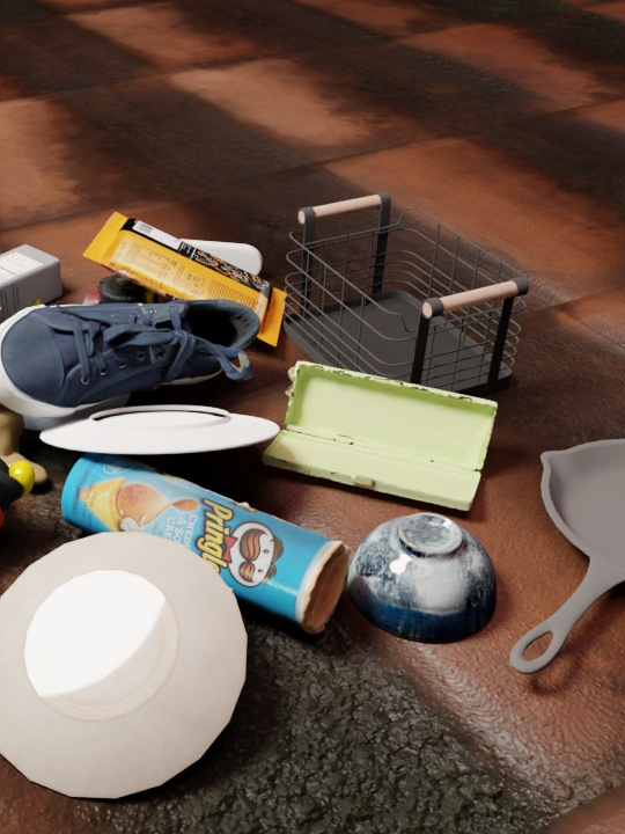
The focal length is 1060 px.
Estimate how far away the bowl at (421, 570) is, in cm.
81.2
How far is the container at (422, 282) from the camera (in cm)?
108.3
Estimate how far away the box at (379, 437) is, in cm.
95.7
